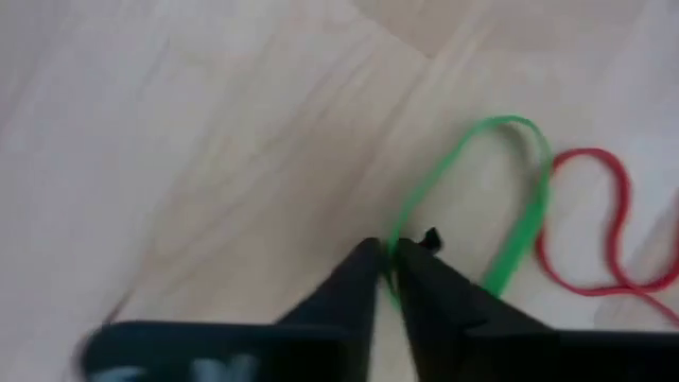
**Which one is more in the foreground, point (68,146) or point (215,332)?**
Between point (68,146) and point (215,332), the one more in the foreground is point (215,332).

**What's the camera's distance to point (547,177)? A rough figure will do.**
Point (547,177) appears at a camera distance of 3 inches.

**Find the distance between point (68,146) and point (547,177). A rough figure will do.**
The direct distance between point (68,146) and point (547,177) works out to 5 inches.

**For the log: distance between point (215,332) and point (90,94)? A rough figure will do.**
The direct distance between point (215,332) and point (90,94) works out to 3 inches.

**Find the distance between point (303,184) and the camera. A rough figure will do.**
The depth of point (303,184) is 3 inches.

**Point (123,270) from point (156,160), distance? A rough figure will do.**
A string stretched from point (123,270) to point (156,160) would measure 1 inch.

